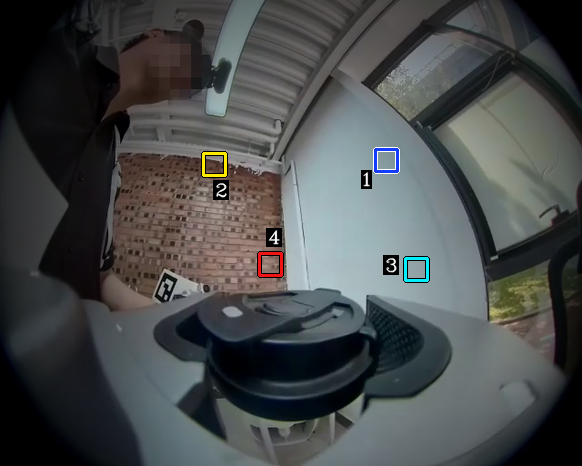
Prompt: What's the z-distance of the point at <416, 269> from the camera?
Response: The camera sees the point at <416, 269> at a depth of 38.1 cm.

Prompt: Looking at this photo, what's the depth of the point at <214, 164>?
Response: Looking through the camera, the point at <214, 164> is about 140.5 cm away.

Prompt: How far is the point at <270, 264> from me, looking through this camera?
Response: The point at <270, 264> appears at a camera distance of 131.9 cm.

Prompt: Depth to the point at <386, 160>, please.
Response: Relative to the camera, the point at <386, 160> sits at a depth of 50.5 cm.

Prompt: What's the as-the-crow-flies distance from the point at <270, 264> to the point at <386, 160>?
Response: From the point at <270, 264> to the point at <386, 160> it is 121.5 cm.

